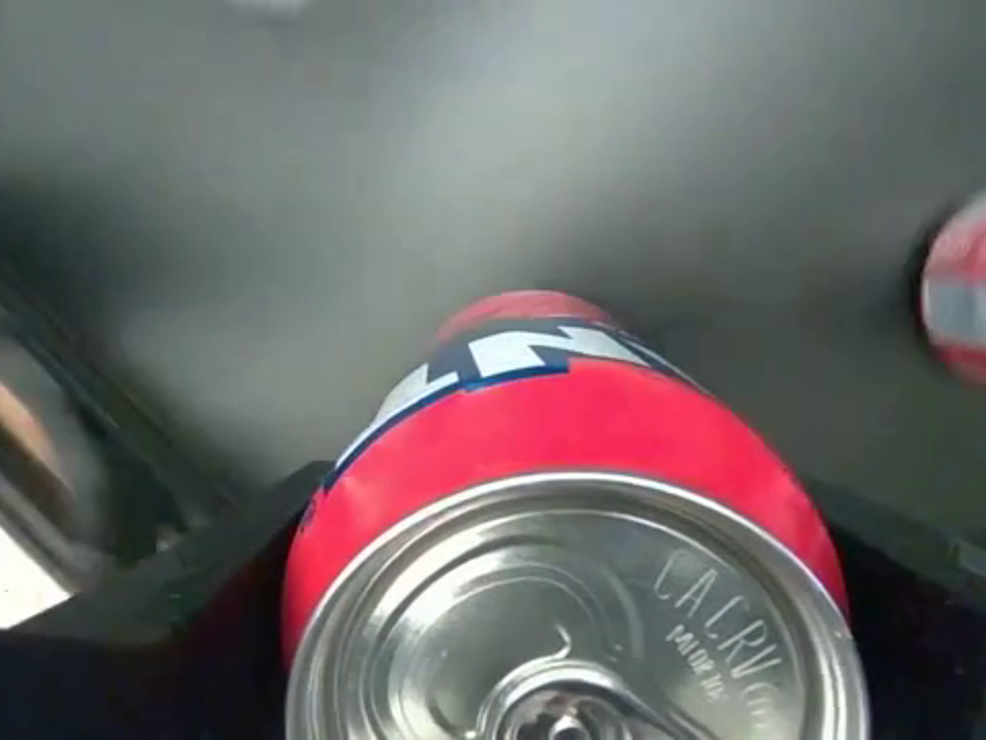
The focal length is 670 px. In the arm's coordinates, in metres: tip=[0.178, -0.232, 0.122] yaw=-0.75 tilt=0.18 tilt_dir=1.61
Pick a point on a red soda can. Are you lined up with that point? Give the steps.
Red soda can: pixel (553, 430)
Going straight down, the gripper lands at: (535, 491)
Offset right in the image ≈ 0.004 m
Offset up in the image ≈ 0.023 m
Image right, in the arm's axes = (cos(yaw), sin(yaw)) = (cos(-0.75), sin(-0.75)) = (0.732, -0.682)
Image up, in the arm's axes = (-sin(yaw), cos(yaw)) = (0.682, 0.732)
Move = offset right × image right + offset up × image up = 0.004 × (0.732, -0.682) + 0.023 × (0.682, 0.732) = (0.019, 0.014) m
Target = tip + move = (0.178, -0.232) + (0.019, 0.014) = (0.197, -0.218) m
Distance to move = √(0.019² + 0.014²) = 0.024 m
Lined up (within 0.02 m)? 0.024 ≥ 0.02, so no
